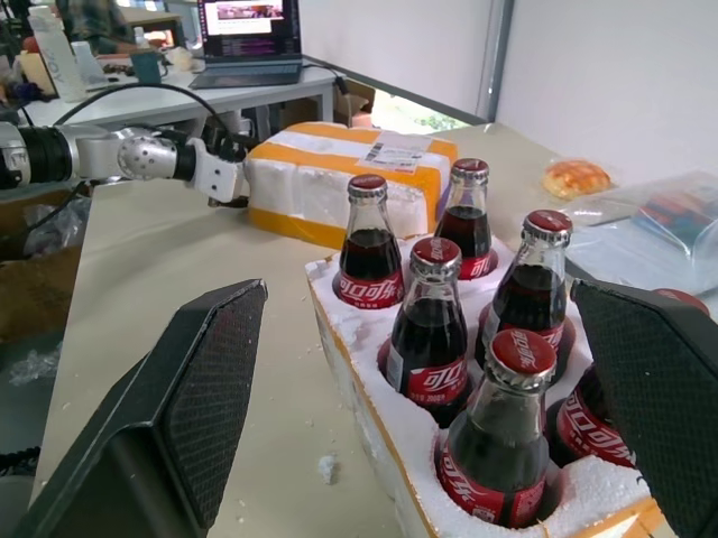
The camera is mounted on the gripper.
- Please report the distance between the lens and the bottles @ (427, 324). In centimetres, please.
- 25.6 cm.
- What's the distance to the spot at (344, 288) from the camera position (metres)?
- 0.345 m.
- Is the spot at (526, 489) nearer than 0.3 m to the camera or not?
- Yes.
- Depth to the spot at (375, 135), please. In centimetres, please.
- 63.2 cm.
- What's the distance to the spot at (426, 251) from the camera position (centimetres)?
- 24.3 cm.
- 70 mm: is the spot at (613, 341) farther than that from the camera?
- Yes.
